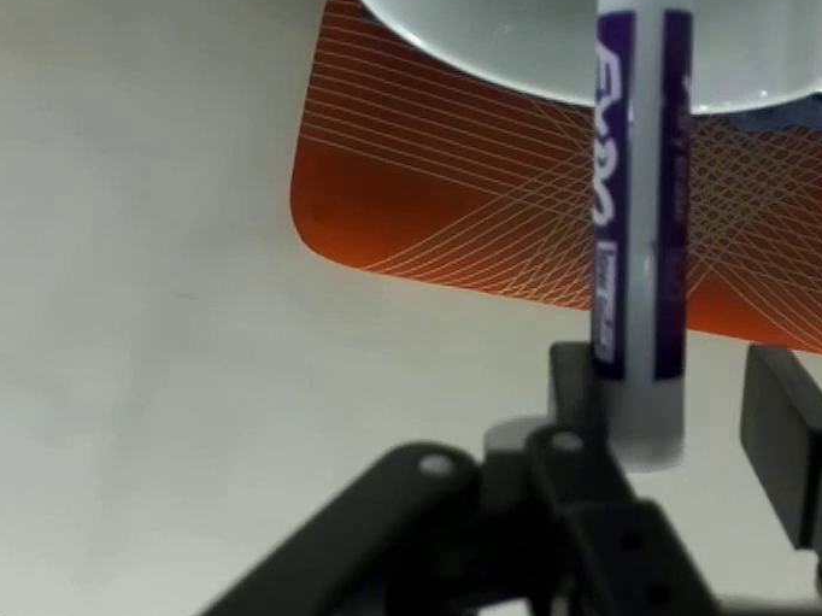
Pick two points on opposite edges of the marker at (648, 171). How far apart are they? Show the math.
True size ≈ 1.7 cm
Edge pixels: (593, 171), (687, 172)
Size in pixels = √((687 - 593)² + (172 - 171)²) = 94 px
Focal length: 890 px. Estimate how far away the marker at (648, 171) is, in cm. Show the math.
Depth = focal length × true size / size in pixels = 890 × 1.7 / 94 = 16.1 cm
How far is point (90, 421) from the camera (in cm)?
115.2
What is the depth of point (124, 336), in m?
1.139
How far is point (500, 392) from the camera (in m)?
1.153
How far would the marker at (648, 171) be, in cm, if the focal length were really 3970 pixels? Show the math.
Depth = focal length × true size / size in pixels = 3970 × 1.7 / 94 = 71.8 cm
